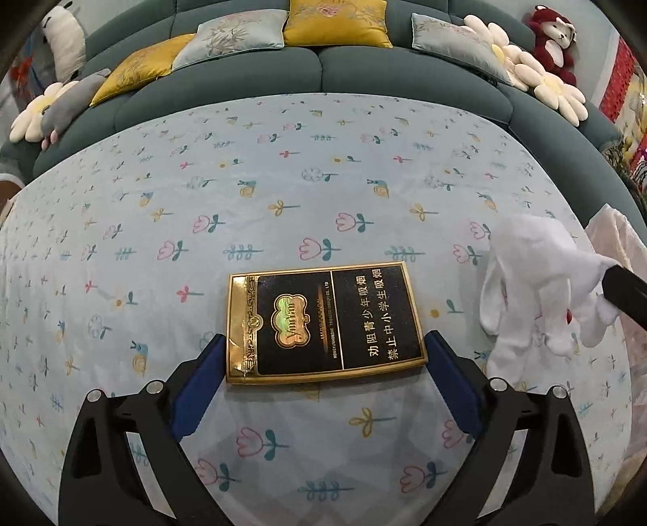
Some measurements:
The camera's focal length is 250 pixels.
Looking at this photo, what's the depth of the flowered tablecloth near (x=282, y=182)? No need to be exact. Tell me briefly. I'd say 7 inches.
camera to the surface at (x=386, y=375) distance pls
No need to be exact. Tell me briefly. Somewhere near 4 inches.
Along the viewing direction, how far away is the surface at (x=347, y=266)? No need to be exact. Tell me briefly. The camera is 5 inches from the surface at (x=347, y=266).
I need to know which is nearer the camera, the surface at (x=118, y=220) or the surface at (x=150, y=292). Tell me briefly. The surface at (x=150, y=292), I think.
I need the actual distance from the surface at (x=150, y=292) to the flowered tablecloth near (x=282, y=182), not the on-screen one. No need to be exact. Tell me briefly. About 5 inches apart.
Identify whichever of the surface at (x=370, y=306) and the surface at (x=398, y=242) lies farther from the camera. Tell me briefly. The surface at (x=398, y=242) is further away.
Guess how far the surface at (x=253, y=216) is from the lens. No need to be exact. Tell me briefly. Close to 6 inches.
